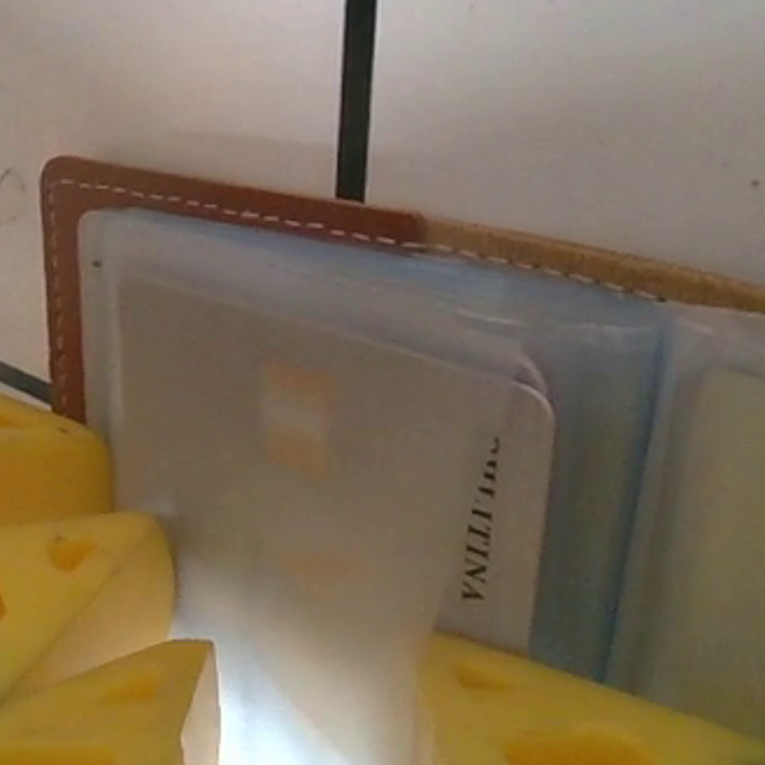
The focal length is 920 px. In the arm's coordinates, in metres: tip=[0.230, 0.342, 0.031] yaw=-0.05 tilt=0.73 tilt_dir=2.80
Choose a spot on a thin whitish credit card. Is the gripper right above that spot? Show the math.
Thin whitish credit card: pixel (298, 477)
Going straight down, the gripper lands at: (333, 663)
Gap right in the image ≈ -0.005 m
Gap up in the image ≈ 0.020 m
Image right, in the arm's axes = (cos(yaw), sin(yaw)) = (cos(-0.05), sin(-0.05)) = (0.999, -0.050)
Image up, in the arm's axes = (-sin(yaw), cos(yaw)) = (0.050, 0.999)
Move = gap right * image right + gap up * image up = -0.005 * (0.999, -0.050) + 0.020 * (0.050, 0.999) = (-0.004, 0.020) m
New position = tip + move = (0.230, 0.342) + (-0.004, 0.020) = (0.226, 0.362) m
Length of the move = sqrt((-0.004)^2 + 0.020^2) = 0.02040 m
Lined up (within 0.02 m)? 0.02040 >= 0.02, so no
